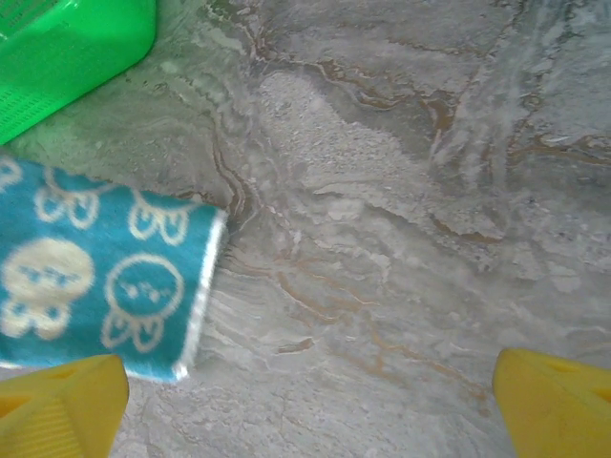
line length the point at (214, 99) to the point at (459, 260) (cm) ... 25.5
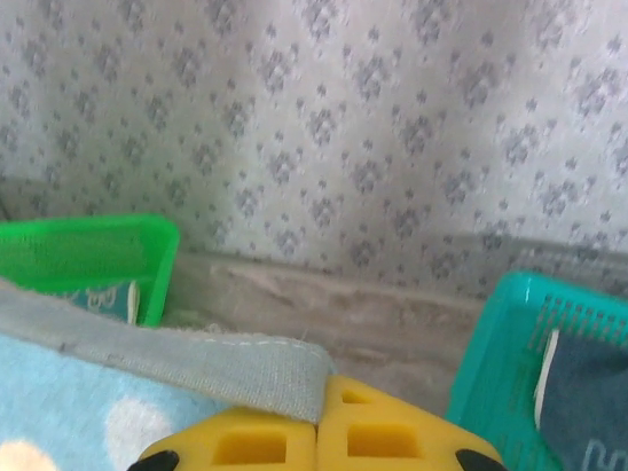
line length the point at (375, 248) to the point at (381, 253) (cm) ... 1.3
